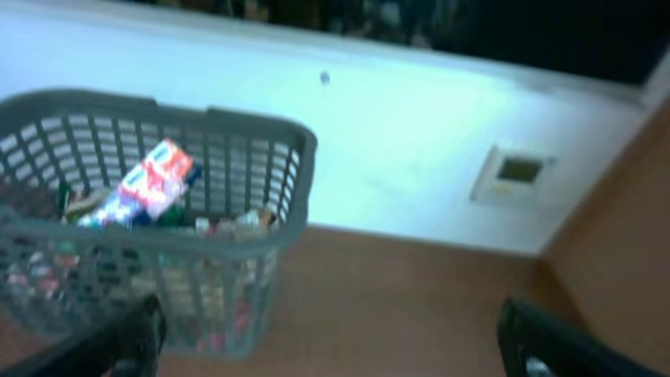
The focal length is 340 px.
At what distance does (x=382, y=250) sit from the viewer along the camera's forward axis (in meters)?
0.74

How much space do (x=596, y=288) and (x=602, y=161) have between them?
24.9cm

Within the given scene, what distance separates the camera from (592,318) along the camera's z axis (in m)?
0.66

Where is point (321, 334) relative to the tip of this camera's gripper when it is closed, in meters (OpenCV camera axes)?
(-0.016, 0.207, 0.461)

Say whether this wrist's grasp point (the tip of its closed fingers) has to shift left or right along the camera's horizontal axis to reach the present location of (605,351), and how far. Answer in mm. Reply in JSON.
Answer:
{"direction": "right", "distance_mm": 52}

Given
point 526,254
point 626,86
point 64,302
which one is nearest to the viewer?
point 64,302

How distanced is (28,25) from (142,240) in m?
0.52

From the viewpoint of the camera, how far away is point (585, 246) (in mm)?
698

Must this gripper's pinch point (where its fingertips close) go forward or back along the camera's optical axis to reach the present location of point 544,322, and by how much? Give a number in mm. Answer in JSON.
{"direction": "back", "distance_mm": 19}

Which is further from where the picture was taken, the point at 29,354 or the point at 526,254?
the point at 526,254

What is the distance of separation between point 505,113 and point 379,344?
457 millimetres

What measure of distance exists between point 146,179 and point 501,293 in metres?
0.69

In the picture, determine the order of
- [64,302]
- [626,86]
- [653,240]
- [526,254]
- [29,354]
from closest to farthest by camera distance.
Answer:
[64,302] < [29,354] < [653,240] < [626,86] < [526,254]

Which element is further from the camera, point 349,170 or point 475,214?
point 475,214

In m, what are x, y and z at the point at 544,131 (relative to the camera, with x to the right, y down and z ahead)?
(0.393, -0.103, 0.622)

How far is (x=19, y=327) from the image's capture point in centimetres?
49.3

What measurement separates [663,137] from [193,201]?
0.83 metres

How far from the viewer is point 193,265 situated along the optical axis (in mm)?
342

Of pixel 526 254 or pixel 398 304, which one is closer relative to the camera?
pixel 398 304

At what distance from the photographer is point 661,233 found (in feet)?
1.83

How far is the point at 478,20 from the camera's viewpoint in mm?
554

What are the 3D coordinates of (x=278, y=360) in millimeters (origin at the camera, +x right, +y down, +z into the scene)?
(-80, 262, 510)

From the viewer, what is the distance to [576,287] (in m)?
0.70

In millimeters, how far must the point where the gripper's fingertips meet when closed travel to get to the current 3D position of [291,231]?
249

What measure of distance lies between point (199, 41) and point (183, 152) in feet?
0.61

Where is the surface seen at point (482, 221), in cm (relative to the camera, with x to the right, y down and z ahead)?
(33.4, 7.6, 75.4)

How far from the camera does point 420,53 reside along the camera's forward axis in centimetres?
58.3
